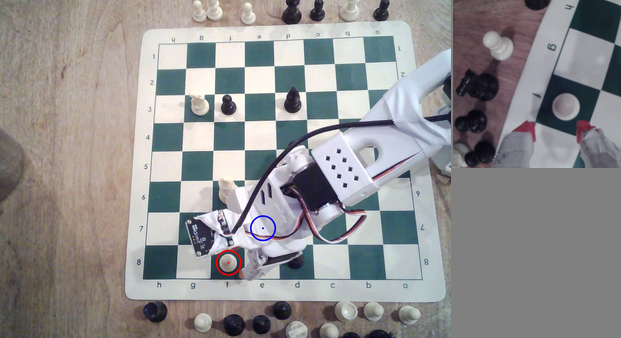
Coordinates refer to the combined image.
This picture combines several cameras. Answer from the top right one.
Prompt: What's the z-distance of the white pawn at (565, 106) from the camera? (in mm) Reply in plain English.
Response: The white pawn at (565, 106) has a depth from the camera of 125 millimetres.

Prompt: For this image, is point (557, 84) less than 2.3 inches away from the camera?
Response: No.

